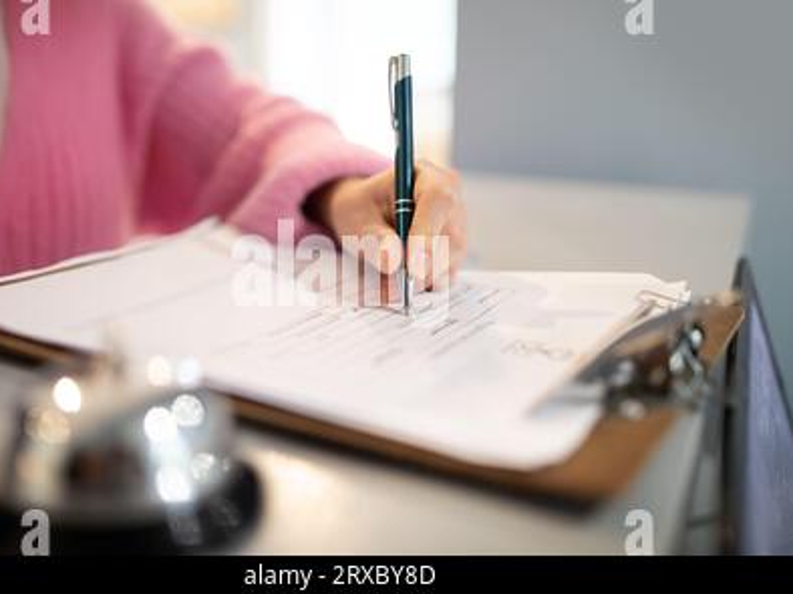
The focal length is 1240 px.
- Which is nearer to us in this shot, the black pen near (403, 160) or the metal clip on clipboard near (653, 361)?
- the metal clip on clipboard
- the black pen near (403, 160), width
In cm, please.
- 1.0 cm
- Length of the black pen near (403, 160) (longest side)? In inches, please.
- 5.6 in
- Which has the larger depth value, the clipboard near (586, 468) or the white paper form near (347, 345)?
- the white paper form
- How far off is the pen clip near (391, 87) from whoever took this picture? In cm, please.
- 68.1 cm
